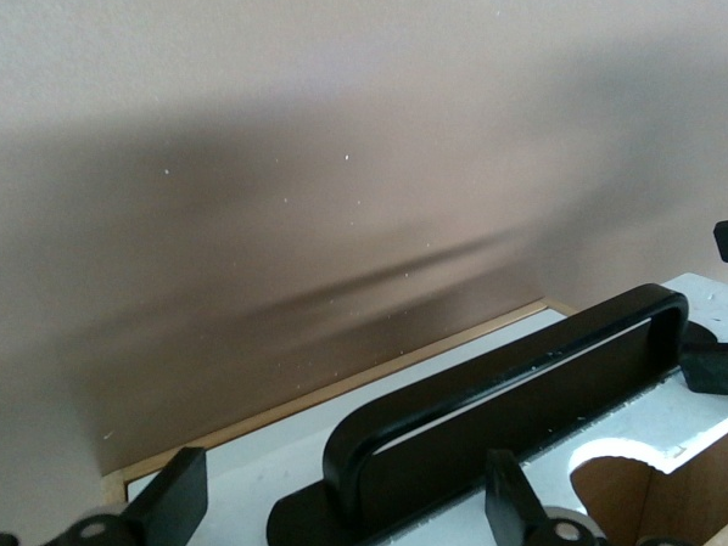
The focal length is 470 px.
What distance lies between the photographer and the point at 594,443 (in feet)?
0.653

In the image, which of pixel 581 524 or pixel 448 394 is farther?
pixel 448 394

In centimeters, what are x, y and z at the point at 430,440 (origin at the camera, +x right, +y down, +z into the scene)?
(2.8, 7.1, 19.7)

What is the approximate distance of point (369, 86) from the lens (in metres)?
0.262

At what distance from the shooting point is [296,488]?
24.7cm

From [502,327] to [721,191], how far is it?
307mm

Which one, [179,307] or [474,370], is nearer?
[474,370]

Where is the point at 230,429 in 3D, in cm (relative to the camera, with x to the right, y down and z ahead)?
(-8.3, 9.9, 29.6)

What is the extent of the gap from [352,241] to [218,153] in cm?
9.4

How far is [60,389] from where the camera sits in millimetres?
243

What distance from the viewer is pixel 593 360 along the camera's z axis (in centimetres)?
22.8

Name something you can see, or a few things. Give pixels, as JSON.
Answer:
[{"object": "handle", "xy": [519, 386]}]

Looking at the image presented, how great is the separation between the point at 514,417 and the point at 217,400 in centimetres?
17.8

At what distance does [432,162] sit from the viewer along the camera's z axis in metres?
0.299

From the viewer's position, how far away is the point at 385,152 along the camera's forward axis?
0.922 ft

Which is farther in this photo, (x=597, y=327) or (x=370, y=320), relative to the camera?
(x=370, y=320)

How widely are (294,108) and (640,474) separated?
31.2 centimetres

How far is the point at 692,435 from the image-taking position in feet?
0.652
